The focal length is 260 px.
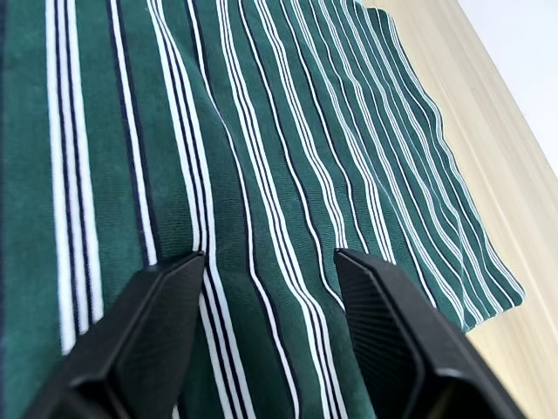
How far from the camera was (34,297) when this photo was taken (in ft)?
0.24

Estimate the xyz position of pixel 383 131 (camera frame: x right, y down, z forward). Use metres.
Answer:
(0.090, -0.080, 0.231)

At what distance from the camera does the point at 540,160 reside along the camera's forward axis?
1.497 feet

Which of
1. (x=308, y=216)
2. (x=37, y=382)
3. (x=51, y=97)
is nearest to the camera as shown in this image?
(x=37, y=382)

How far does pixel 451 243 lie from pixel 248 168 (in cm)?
17.0

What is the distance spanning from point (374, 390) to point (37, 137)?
0.417 feet

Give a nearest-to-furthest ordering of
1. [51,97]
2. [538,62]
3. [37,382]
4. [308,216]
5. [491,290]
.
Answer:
1. [37,382]
2. [51,97]
3. [308,216]
4. [491,290]
5. [538,62]

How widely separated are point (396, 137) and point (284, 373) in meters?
0.22

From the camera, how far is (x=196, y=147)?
109 mm

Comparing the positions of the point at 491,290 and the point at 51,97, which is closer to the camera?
the point at 51,97

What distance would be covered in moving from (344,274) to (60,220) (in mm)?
93

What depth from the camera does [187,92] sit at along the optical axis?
0.12 metres

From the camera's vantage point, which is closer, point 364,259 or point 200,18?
point 364,259

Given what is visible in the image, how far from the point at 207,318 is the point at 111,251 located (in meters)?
0.04

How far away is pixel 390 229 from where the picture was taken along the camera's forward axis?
0.17 meters

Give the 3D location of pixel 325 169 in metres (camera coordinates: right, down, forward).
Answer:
(0.028, -0.033, 0.160)

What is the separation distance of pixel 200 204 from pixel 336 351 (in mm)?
84

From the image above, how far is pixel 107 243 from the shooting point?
0.09 metres

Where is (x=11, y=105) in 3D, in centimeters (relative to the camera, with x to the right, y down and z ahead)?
(-8.8, -3.9, 8.5)

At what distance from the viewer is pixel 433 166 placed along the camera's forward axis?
0.842ft

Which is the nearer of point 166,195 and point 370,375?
point 370,375

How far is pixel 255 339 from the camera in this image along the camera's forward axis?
98 mm

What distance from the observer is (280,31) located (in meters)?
0.20
